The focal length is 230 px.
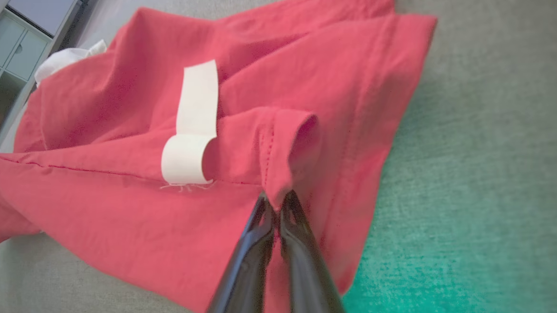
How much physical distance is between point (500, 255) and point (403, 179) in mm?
38

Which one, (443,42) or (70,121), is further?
(70,121)

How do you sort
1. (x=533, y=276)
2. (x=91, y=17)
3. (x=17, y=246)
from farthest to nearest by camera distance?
1. (x=91, y=17)
2. (x=17, y=246)
3. (x=533, y=276)

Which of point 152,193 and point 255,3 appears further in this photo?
point 255,3

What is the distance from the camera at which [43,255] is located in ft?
0.597

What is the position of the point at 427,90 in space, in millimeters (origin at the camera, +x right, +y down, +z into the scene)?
(60, -27, 97)

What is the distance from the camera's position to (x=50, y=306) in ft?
0.528

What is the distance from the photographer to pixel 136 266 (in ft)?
0.412

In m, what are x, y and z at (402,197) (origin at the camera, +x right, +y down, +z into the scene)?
(0.047, 0.016, 0.089)

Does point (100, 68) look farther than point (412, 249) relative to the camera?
Yes

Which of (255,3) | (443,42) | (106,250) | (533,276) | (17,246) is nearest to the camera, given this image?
(533,276)

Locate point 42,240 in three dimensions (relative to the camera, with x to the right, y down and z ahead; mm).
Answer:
(-210, 74, 190)

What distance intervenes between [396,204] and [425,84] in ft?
0.166

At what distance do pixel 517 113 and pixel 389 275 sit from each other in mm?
74

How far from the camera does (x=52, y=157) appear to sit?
0.171 meters

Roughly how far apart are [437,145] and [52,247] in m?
0.276

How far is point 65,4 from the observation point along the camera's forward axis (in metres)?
1.972

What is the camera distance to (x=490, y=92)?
0.088 m

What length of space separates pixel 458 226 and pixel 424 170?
23 millimetres

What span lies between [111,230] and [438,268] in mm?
171

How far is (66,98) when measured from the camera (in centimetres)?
17.8

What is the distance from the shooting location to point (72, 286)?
15.4 cm

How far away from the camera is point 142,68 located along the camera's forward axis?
16.2 cm
